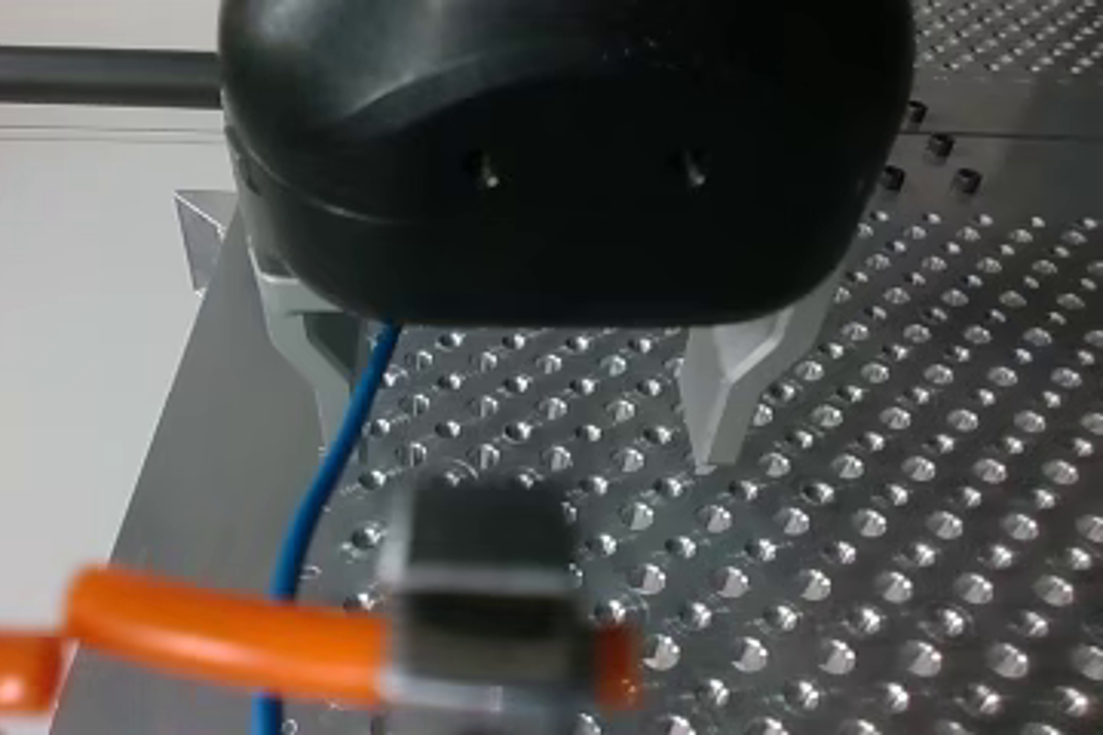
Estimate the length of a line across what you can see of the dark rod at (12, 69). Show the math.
Real size ~ 2.9 cm
Endpoints: (11, 102), (13, 47)
Size in the image = sqrt((13 - 11)**2 + (102 - 47)**2) = 55 px
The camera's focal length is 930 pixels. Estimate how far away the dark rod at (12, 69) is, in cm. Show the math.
Distance = focal length * real size / size in the image = 930 * 2.9 / 55 = 49.0 cm
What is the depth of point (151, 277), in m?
1.405
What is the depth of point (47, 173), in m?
1.611
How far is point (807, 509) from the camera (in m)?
0.247
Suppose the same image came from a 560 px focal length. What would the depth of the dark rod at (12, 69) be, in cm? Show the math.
Distance = focal length * real size / size in the image = 560 * 2.9 / 55 = 29.5 cm
